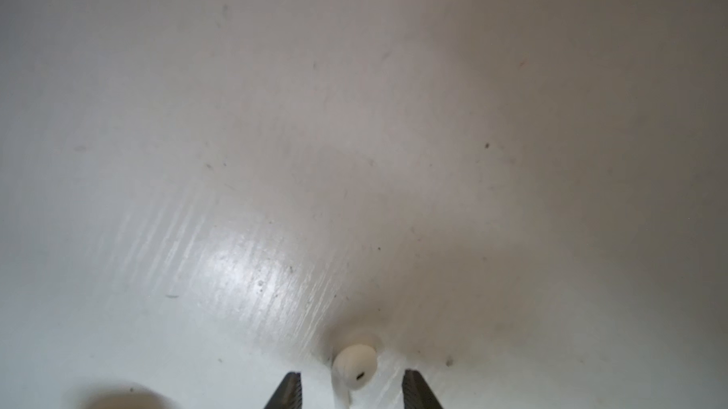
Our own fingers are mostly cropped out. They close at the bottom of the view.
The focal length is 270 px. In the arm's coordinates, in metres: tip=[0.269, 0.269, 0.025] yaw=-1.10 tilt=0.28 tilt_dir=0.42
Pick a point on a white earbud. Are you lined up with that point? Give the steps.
White earbud: pixel (356, 362)
Where the gripper would land: (349, 366)
Gap right in the picture: about 0.003 m
Gap up in the picture: about 0.001 m
Picture right, in the arm's axes = (cos(yaw), sin(yaw)) = (cos(-1.10), sin(-1.10)) = (0.454, -0.891)
Picture up, in the arm's axes = (-sin(yaw), cos(yaw)) = (0.891, 0.454)
Move = gap right * picture right + gap up * picture up = 0.003 * (0.454, -0.891) + 0.001 * (0.891, 0.454) = (0.002, -0.002) m
Target = tip + move = (0.269, 0.269) + (0.002, -0.002) = (0.271, 0.267) m
Distance to move = sqrt(0.002^2 + (-0.002)^2) = 0.003 m
Lined up (within 0.02 m)? 0.003 < 0.02, so yes
